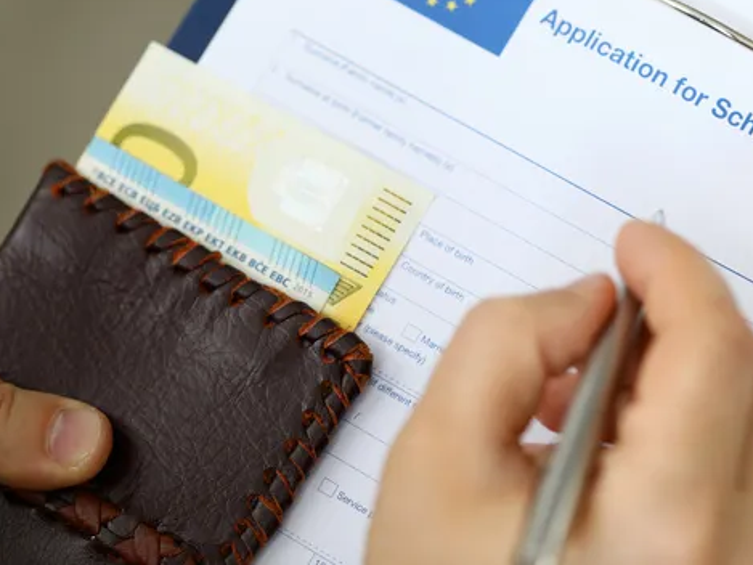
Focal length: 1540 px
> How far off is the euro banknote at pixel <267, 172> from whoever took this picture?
Approximately 370mm
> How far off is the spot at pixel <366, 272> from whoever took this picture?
Approximately 363mm
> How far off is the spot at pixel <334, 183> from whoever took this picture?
Approximately 368mm
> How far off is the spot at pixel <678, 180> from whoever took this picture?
Approximately 361mm
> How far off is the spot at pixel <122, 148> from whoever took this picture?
Approximately 374mm
